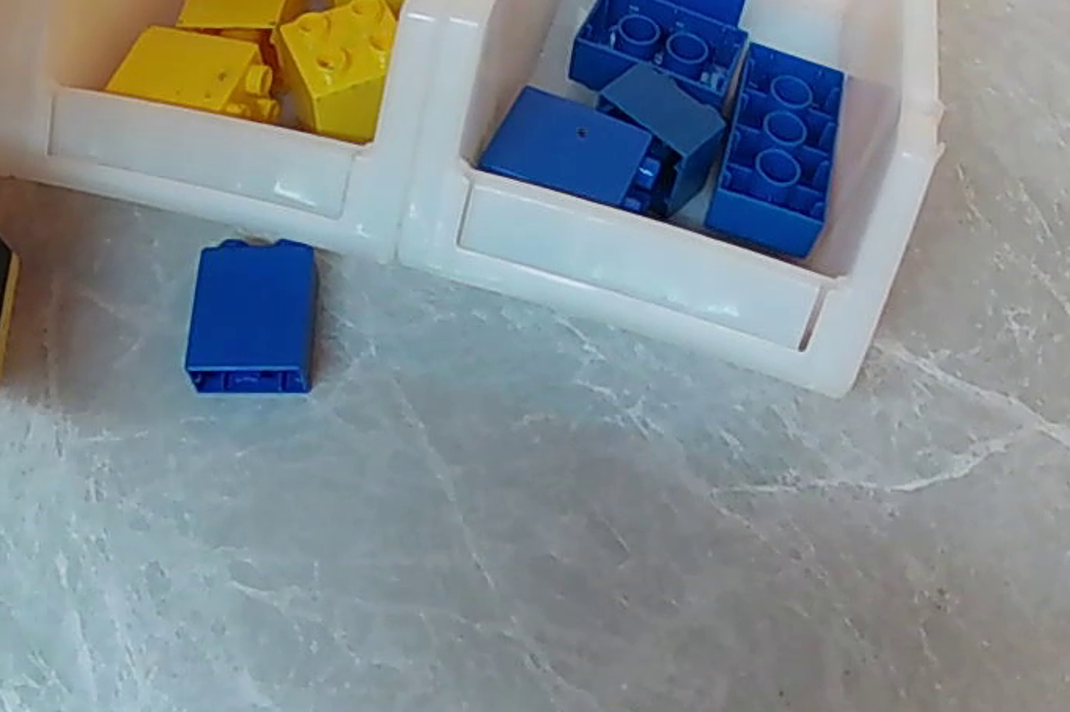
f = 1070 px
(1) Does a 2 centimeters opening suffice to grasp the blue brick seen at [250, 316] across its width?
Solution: no
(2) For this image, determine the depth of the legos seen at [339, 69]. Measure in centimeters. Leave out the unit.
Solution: 27.1
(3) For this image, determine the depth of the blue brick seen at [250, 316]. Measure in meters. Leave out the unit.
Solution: 0.276
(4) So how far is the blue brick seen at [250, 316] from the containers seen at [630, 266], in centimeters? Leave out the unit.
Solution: 9.9
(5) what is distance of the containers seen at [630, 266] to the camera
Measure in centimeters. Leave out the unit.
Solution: 25.1
